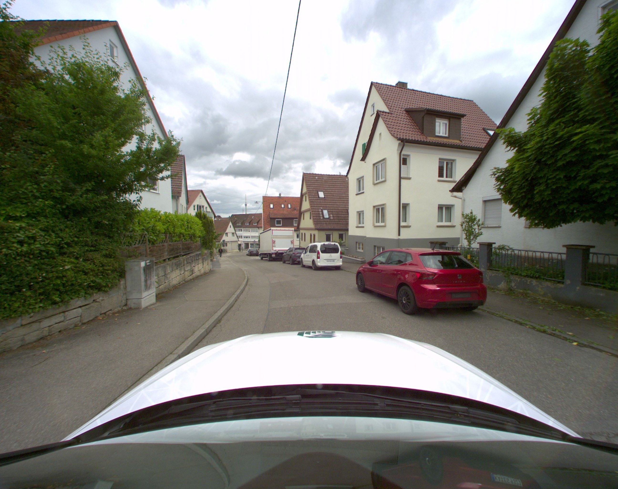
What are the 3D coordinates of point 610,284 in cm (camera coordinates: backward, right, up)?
(-472, 605, -83)

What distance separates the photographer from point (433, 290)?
4.58 m

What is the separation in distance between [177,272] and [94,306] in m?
4.30

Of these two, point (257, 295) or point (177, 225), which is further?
point (177, 225)

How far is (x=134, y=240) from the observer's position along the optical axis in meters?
5.92

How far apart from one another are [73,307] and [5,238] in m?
1.43

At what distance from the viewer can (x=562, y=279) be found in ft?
18.0

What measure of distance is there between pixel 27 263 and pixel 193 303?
309cm

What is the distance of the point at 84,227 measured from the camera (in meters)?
4.15

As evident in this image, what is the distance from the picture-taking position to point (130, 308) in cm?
517

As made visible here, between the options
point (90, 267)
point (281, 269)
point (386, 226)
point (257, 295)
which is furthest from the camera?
point (281, 269)

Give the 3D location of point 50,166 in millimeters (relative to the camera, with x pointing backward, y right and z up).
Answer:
(-4042, -4599, 1321)

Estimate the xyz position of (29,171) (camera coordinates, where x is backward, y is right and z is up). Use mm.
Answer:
(-3466, -4256, 1064)

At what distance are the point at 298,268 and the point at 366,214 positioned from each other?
250 inches

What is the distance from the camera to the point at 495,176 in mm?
5979

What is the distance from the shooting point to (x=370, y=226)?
1676cm

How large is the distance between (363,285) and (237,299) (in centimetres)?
394

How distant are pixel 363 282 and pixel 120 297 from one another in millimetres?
6239

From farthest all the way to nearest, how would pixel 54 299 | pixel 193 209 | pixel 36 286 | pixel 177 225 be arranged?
1. pixel 193 209
2. pixel 177 225
3. pixel 54 299
4. pixel 36 286

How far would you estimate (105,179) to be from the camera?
442cm

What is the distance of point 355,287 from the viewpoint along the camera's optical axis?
27.9 ft

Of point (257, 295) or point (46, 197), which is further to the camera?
point (257, 295)
